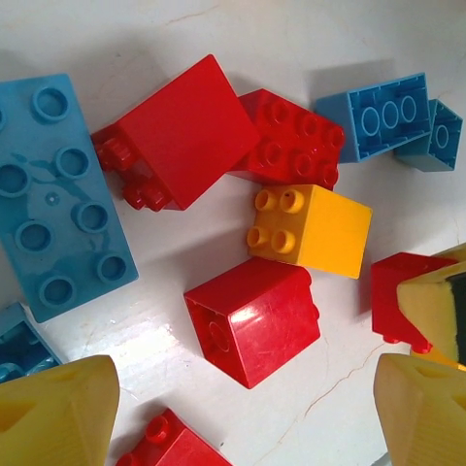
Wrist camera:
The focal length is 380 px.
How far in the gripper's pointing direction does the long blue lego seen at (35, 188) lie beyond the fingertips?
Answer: 2.6 cm
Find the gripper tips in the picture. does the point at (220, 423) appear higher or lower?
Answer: lower
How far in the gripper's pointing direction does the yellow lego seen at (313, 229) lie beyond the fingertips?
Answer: 6.3 cm
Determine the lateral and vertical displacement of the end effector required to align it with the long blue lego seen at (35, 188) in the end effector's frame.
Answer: 5.6 cm left / 3.9 cm up
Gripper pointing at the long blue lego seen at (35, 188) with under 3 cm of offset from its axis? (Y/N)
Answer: N
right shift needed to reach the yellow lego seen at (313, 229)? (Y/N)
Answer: Y
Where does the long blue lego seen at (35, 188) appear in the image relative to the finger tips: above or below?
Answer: above
